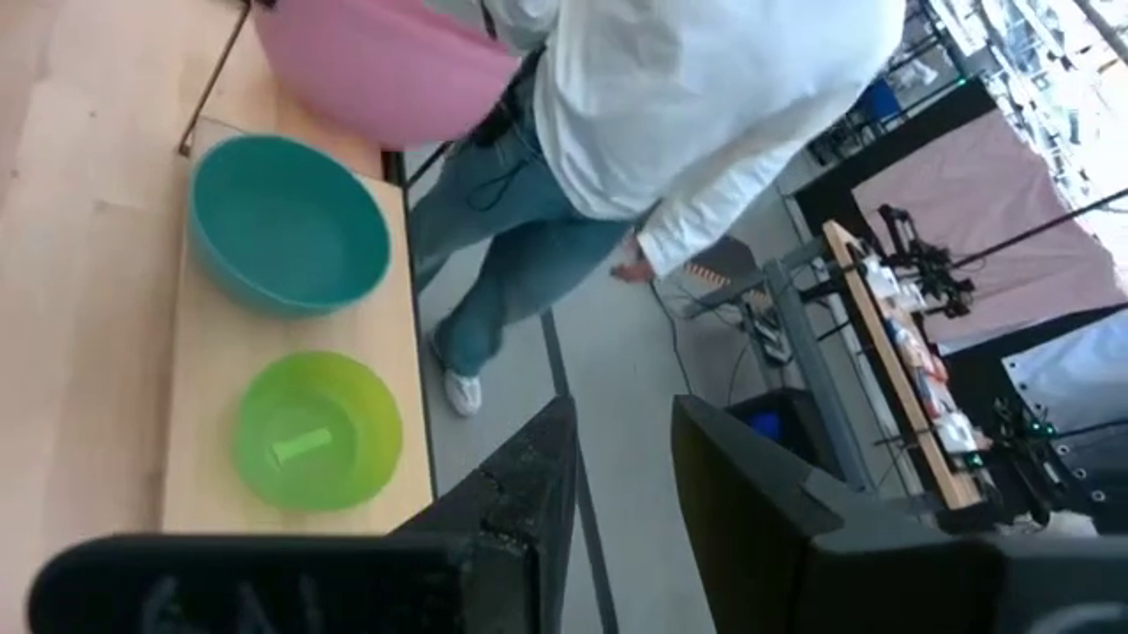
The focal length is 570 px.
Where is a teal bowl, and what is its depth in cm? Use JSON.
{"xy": [288, 229], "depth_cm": 47.1}
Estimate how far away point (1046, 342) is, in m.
3.325
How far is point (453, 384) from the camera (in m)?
1.669
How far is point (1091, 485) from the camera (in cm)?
269.7
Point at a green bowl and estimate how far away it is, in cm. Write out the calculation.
Location: (319, 430)
Edge pixels: (318, 353), (318, 509)
Size in pixels = 509 − 353 = 156 px
Real size ≈ 11.6 cm
Distance from the camera = focal length × real size ÷ size in pixels = 570 × 11.6 ÷ 156 = 42.4 cm
